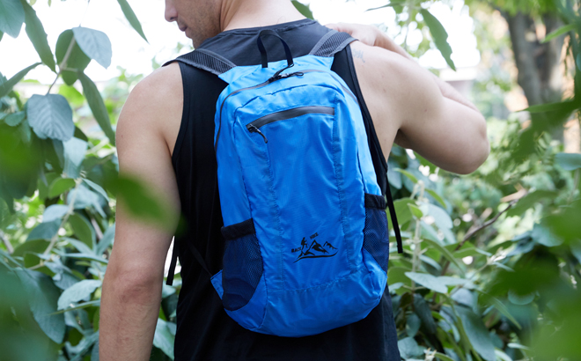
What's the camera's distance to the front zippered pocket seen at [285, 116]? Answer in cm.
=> That's 99.0 centimetres.
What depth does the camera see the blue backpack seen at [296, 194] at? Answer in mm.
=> Roughly 984 millimetres from the viewpoint.
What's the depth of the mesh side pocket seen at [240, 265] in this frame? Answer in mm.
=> That's 1011 millimetres.
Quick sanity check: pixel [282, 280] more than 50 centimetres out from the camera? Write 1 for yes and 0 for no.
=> 1
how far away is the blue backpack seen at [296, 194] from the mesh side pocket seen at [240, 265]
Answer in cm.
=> They're about 13.2 centimetres apart.
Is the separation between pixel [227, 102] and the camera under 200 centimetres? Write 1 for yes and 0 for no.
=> 1
